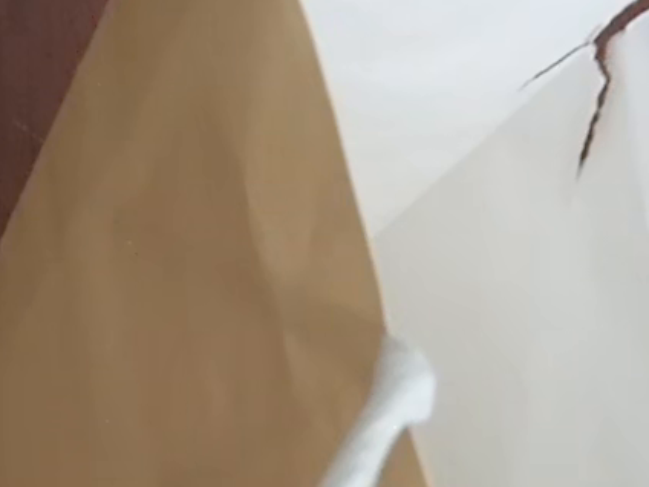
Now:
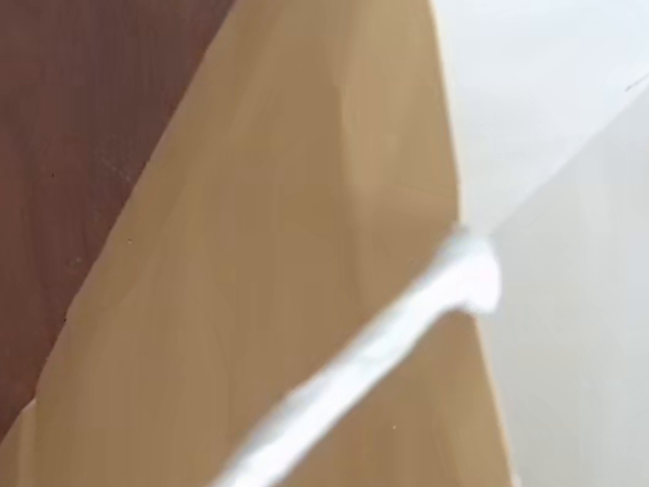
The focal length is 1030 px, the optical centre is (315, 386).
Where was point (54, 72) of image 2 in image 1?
out of view
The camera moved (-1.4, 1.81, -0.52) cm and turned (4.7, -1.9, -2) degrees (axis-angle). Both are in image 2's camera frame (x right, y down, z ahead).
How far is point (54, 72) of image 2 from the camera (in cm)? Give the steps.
In image 1: out of view, so can't triangulate
Estimated depth ≈ 40.1 cm
